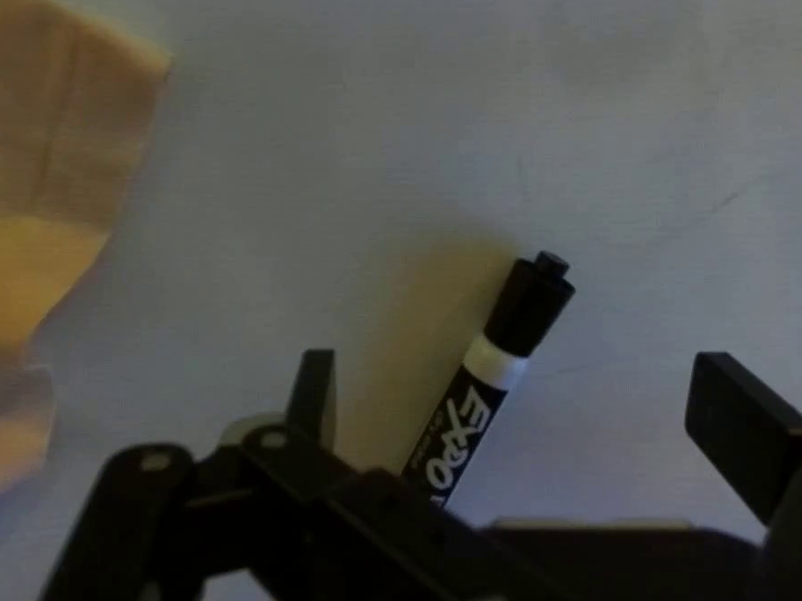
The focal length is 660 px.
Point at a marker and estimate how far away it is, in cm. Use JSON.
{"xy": [536, 291], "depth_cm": 18.4}
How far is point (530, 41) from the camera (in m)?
0.172
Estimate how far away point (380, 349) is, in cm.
20.2
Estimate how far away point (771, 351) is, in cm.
20.8
